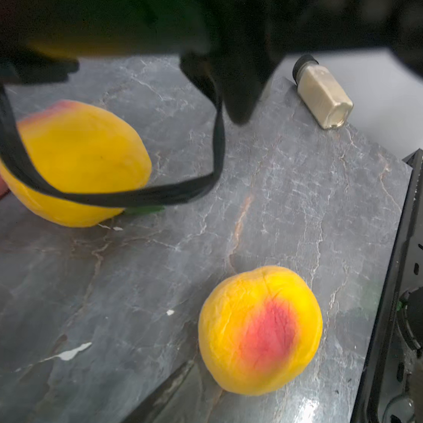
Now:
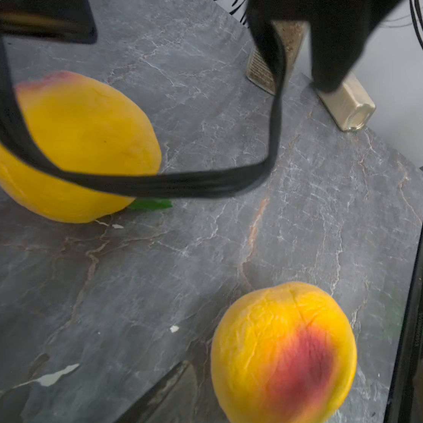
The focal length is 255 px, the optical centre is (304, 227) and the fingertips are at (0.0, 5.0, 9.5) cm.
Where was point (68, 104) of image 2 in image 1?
[68, 130]
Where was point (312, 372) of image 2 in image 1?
[278, 334]
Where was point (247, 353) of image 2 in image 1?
[223, 321]
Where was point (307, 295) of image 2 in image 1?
[275, 274]
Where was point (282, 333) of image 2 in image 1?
[251, 304]
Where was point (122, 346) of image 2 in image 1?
[126, 327]
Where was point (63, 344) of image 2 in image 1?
[77, 327]
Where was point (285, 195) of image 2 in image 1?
[268, 193]
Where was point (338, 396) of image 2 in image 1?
[304, 356]
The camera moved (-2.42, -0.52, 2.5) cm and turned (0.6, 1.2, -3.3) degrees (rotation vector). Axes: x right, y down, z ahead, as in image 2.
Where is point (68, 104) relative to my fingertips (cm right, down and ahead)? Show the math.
Same point in image 1: (68, 130)
Lens distortion: small, but non-square pixels can throw off triangulation
Estimated depth ≈ 12.6 cm
Right of the camera ≈ -11.7 cm
Down from the camera ≈ -5.7 cm
From the fingertips = (right, down, depth) - fingertips = (-11.7, -5.7, 12.6) - (0.0, 5.0, 9.5) = (-11.7, -10.7, 3.1) cm
Between the fingers? no
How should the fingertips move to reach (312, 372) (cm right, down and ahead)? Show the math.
Same point in image 1: (278, 334)
Lens distortion: small
Corrected for the turn = (278, 334) rotated by (-0.6, -1.2, 3.3) degrees = (266, 336)
Shift in x = 266 - 312 = -46 px
Pixels from centre = 266 - 304 = -38 px
Depth = (focal length · move right - pixels from centre · move ahead) / shift = (255 · (-2.42) - (-38) · 2.5) / (-46) = (-617.1 - (-95)) / (-46) = -522.1 / (-46) = 11.3 cm
Right of the camera ≈ 0.4 cm
Down from the camera ≈ 6.0 cm
From the fingertips = (right, down, depth) - fingertips = (0.4, 6.0, 11.3) - (0.0, 5.0, 9.5) = (0.4, 1.0, 1.8) cm
Between the fingers? maybe
